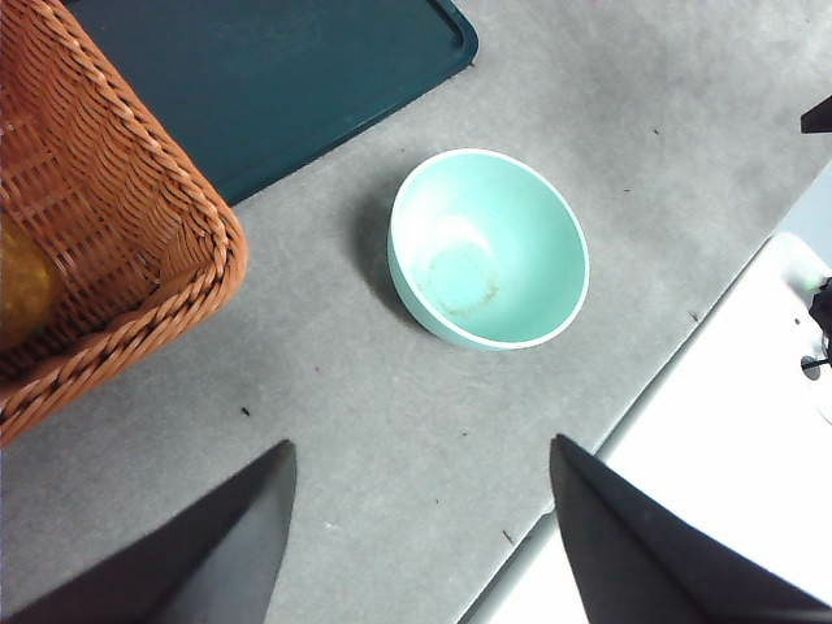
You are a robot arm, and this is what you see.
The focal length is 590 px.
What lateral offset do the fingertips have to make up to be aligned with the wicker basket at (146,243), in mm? 141 mm to the left.
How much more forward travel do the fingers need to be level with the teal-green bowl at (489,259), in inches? Approx. 10.7 in.
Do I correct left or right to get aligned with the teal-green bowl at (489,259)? Right.
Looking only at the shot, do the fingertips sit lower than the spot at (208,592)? No.
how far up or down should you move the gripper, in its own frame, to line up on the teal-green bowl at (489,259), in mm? 32 mm down.
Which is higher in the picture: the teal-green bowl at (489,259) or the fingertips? The teal-green bowl at (489,259).
